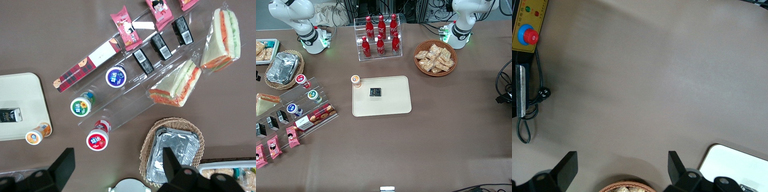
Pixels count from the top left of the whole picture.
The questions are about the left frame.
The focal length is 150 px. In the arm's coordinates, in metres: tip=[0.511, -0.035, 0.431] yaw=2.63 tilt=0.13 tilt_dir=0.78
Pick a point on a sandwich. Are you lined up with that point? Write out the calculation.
Sandwich: pixel (224, 38)
Going straight down, the gripper lands at: (131, 81)
Offset right in the image ≈ 0.210 m
Offset up in the image ≈ 0.125 m
Image right, in the arm's axes = (cos(yaw), sin(yaw)) = (cos(2.63), sin(2.63)) = (-0.872, 0.490)
Image up, in the arm's axes = (-sin(yaw), cos(yaw)) = (-0.490, -0.872)
Move = offset right × image right + offset up × image up = 0.210 × (-0.872, 0.490) + 0.125 × (-0.490, -0.872) = (-0.244, -0.006) m
New position = tip + move = (0.511, -0.035) + (-0.244, -0.006) = (0.267, -0.041) m
Length of the move = √((-0.244)² + (-0.006)²) = 0.244 m
Lined up (within 0.02 m)? 0.244 ≥ 0.02, so no
